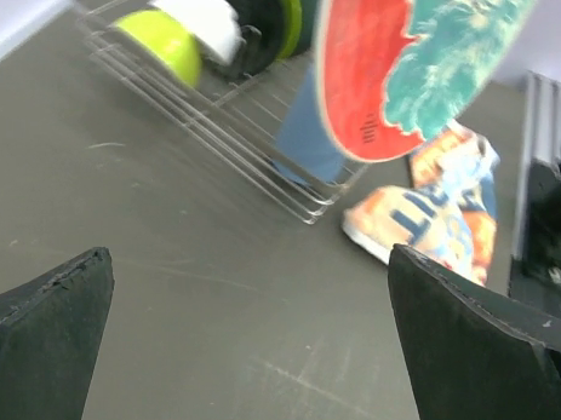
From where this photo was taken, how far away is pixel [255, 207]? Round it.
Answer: Approximately 0.55 meters
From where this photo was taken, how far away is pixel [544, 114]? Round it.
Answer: Approximately 0.77 meters
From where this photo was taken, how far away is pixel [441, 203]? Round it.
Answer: Approximately 0.54 meters
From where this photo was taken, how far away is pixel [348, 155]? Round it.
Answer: Approximately 0.30 meters
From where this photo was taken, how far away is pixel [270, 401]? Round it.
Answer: Approximately 0.44 meters
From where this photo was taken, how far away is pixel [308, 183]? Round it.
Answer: Approximately 0.57 meters
